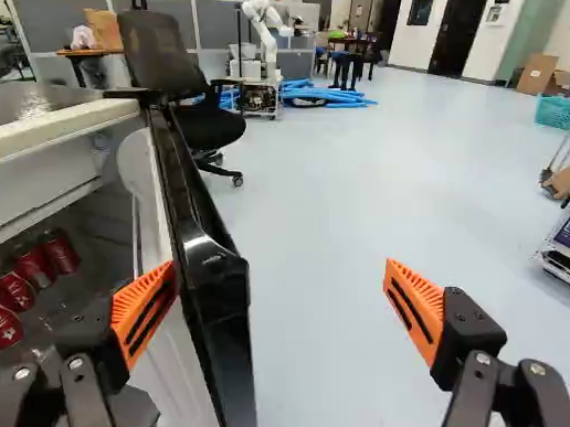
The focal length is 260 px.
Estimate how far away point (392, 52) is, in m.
7.239
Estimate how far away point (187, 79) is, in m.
1.592
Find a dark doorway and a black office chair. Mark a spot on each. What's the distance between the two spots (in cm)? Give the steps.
Dark doorway: pixel (460, 22), depth ≈ 575.7 cm
Black office chair: pixel (171, 65), depth ≈ 152.0 cm
Difference in the image plane ≈ 570.1 cm
Depth difference = 575.7 - 152.0 = 423.7 cm
Straight-line distance = √(difference in the image plane² + depth difference²) = √(570.1² + 423.7²) = 710.3 cm
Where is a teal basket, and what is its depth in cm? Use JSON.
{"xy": [561, 110], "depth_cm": 314.4}
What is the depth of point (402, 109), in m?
3.682
